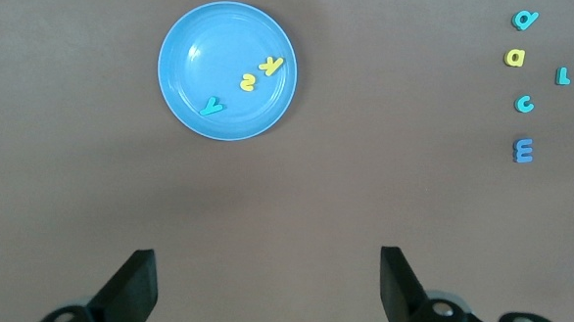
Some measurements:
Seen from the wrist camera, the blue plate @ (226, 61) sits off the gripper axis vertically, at 4.0 inches up.
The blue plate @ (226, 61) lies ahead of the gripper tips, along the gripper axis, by 15.8 inches.
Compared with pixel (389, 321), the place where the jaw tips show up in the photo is higher.
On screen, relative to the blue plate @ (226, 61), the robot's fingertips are lower.
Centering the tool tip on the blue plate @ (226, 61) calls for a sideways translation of 3.5 inches to the left.
